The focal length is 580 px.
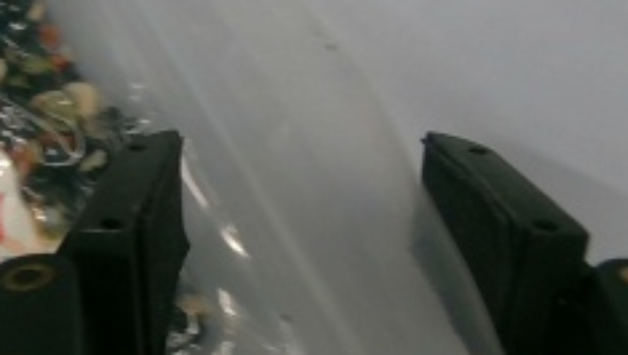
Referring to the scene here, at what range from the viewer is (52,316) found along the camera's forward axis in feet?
0.20

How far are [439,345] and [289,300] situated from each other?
0.03m

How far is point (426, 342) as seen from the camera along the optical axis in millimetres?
126

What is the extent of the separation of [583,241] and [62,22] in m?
0.14

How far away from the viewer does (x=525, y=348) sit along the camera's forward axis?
0.259 ft

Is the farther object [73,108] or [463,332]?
[73,108]

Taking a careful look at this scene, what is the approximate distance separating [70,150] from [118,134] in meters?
0.01

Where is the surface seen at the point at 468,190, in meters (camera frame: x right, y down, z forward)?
(0.022, 0.002, 0.087)

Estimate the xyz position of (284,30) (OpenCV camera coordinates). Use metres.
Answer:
(-0.008, -0.037, 0.146)

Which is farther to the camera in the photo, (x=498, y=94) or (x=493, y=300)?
(x=498, y=94)

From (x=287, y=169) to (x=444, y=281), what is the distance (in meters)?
0.05

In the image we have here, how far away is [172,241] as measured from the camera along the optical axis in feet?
0.29

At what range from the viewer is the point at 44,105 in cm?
13.5

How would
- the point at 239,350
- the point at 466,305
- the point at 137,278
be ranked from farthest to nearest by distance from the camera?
the point at 239,350
the point at 466,305
the point at 137,278

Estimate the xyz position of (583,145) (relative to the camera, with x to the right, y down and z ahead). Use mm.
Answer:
(57, -7, 131)

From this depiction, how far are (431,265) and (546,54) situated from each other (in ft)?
0.20

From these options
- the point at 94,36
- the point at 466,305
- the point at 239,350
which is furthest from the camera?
the point at 94,36

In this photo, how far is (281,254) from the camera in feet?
0.44

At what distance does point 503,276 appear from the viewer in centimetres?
7.8

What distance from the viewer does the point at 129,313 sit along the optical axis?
71mm

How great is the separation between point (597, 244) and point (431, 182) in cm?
4.9

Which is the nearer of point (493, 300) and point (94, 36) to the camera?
point (493, 300)

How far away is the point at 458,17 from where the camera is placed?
14.0cm
